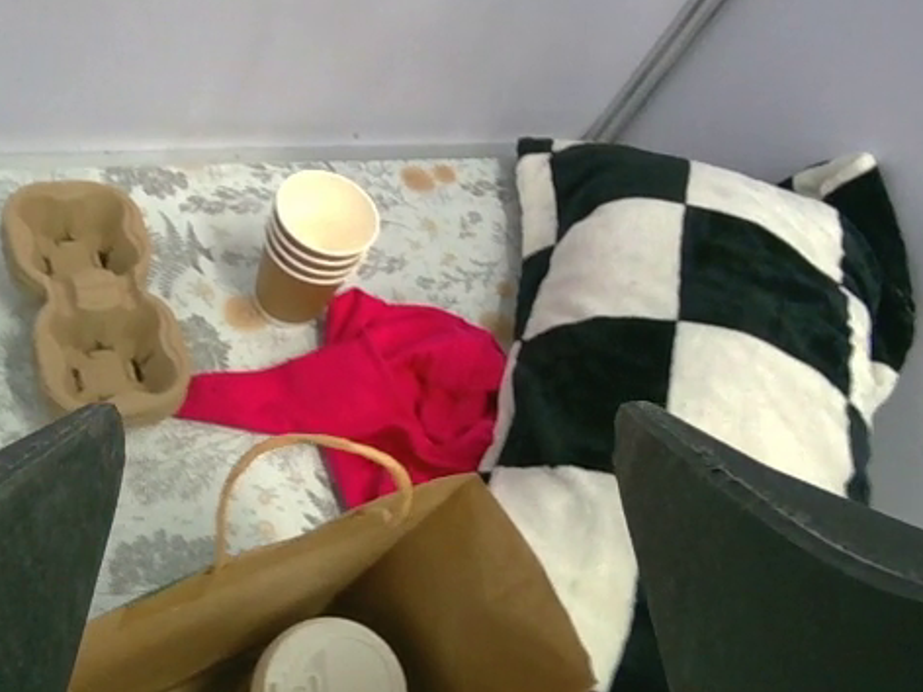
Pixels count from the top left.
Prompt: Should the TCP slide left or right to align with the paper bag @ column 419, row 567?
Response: My answer: right.

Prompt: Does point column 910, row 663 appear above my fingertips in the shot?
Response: No.

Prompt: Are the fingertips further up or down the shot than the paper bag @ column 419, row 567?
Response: In the shot, the fingertips appear further up.

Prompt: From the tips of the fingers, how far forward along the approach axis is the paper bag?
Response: Around 4.3 inches to go.

